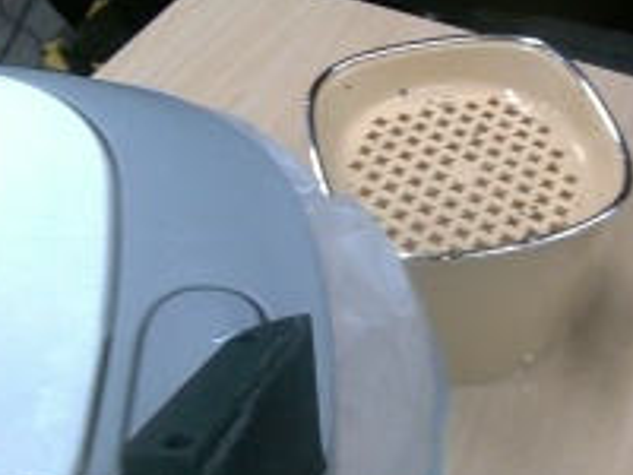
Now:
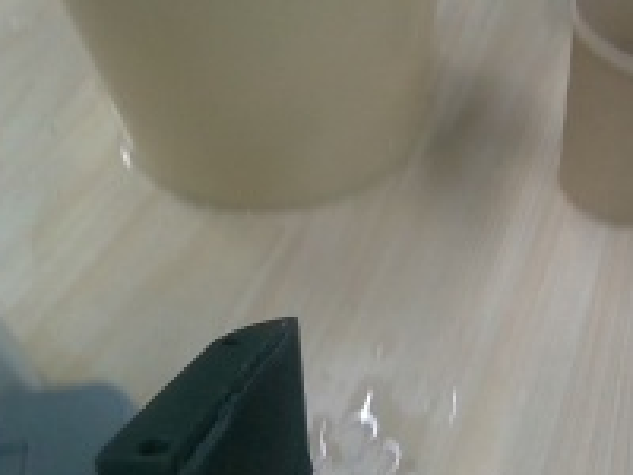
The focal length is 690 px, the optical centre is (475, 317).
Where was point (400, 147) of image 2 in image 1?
[552, 336]
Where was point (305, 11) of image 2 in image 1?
[519, 292]
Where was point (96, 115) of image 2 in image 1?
hidden
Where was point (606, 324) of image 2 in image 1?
out of view
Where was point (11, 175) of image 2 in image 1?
hidden
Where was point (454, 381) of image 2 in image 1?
out of view
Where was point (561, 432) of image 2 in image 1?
out of view
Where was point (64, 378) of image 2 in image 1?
out of view
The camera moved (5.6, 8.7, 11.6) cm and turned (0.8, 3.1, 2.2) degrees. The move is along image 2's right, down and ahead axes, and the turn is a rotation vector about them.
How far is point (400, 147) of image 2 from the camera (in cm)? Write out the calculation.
Match in image 1: (552, 336)
Lens distortion: small
With the camera's turn undone = (552, 336) rotated by (-0.8, -3.1, -2.2) degrees = (515, 343)
Parallax in y = 343 - 147 = 196 px
Pixels from centre = 343 - 317 = 26 px
Depth = (focal length * move down - pixels from centre * move ahead) / parallax = (690 * 8.7 - 26 * 11.6) / 196 = (6003 - 301.6) / 196 = 5701.4 / 196 = 29.1 cm
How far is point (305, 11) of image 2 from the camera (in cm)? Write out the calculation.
Match in image 1: (519, 292)
Lens distortion: small
With the camera's turn undone = (519, 292) rotated by (-0.8, -3.1, -2.2) degrees = (481, 301)
Parallax in y = 301 - 11 = 290 px
Pixels from centre = 301 - 317 = -16 px
Depth = (focal length * move down - pixels from centre * move ahead) / parallax = (690 * 8.7 - (-16) * 11.6) / 290 = (6003 - (-185.6)) / 290 = 6188.6 / 290 = 21.3 cm
